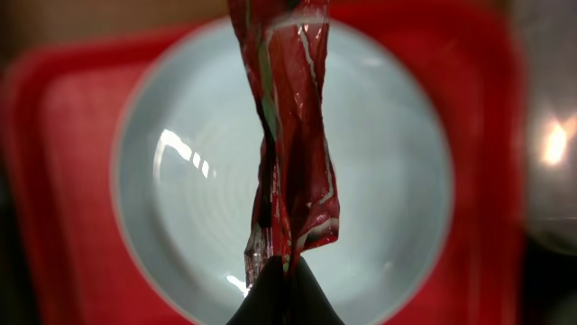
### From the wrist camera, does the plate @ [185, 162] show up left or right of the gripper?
left

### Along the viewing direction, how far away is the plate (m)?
0.166 m

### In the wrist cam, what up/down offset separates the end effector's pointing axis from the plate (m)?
0.002 m up

